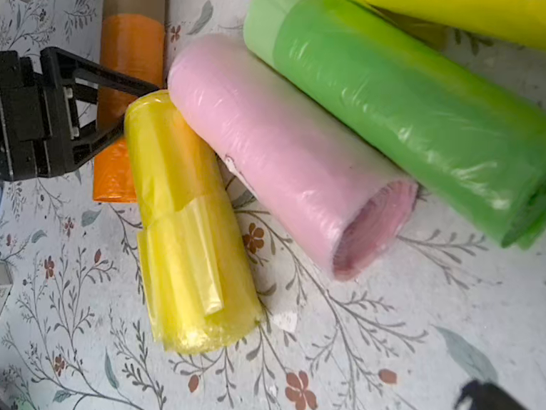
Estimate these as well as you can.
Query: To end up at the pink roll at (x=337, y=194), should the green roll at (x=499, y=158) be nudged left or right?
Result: Left
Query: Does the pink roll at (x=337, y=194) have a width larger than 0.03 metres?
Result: Yes
